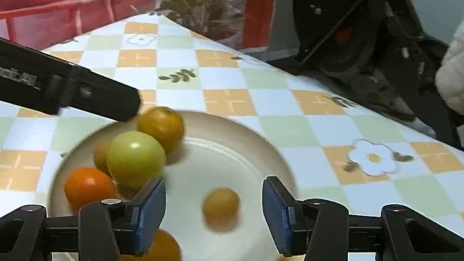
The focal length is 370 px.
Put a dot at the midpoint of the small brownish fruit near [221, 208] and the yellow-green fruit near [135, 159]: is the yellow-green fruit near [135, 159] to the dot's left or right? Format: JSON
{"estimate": "left"}
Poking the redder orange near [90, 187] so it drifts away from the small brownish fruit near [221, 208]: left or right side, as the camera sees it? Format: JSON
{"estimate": "right"}
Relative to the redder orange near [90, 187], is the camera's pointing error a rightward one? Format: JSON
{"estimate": "yes"}
